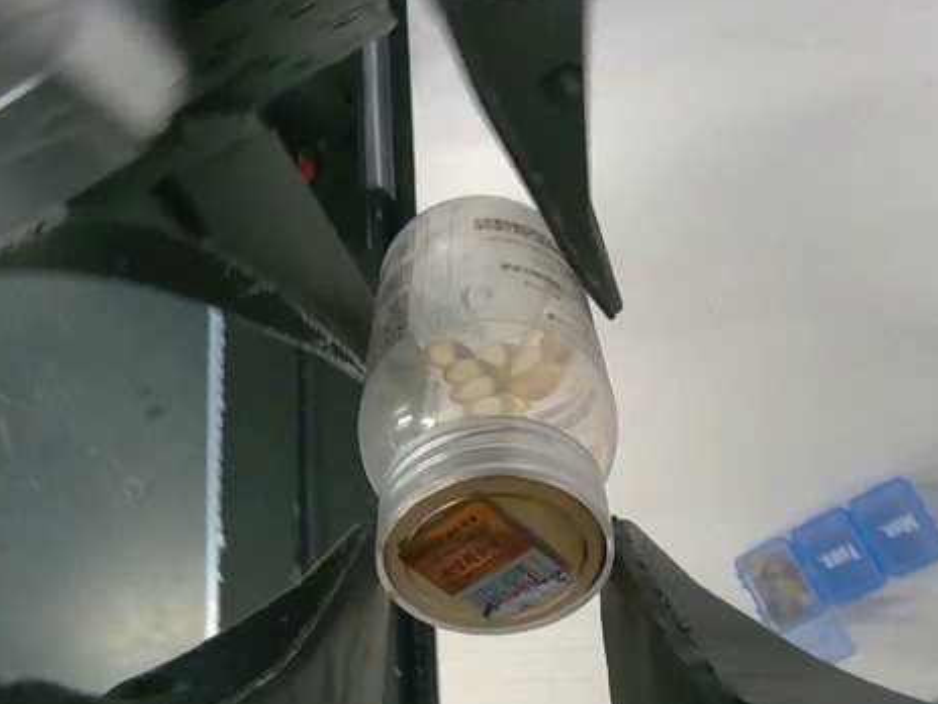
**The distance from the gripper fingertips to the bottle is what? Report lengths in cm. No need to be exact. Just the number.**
3

